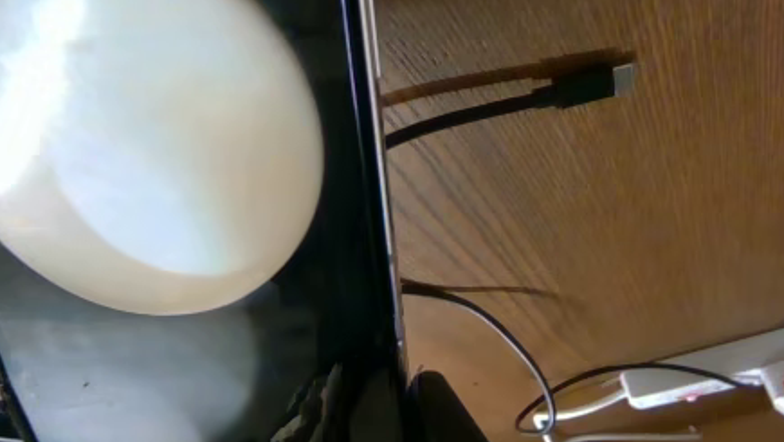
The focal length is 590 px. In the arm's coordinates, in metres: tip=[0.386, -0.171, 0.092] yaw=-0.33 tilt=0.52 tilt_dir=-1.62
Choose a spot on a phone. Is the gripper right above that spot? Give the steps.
Phone: at (260, 379)
Spot straight below the gripper: (380, 399)
Offset right in the image ≈ -0.020 m
Offset up in the image ≈ 0.000 m
Image right, in the arm's axes = (cos(yaw), sin(yaw)) = (cos(-0.33), sin(-0.33)) = (0.946, -0.324)
Image up, in the arm's axes = (-sin(yaw), cos(yaw)) = (0.324, 0.946)
Move = offset right × image right + offset up × image up = -0.020 × (0.946, -0.324) + 0.000 × (0.324, 0.946) = (-0.019, 0.006) m
Target = tip + move = (0.386, -0.171) + (-0.019, 0.006) = (0.367, -0.165) m
Length of the move = √((-0.019)² + 0.006²) = 0.01992 m
Lined up (within 0.02 m)? 0.01992 < 0.02, so yes
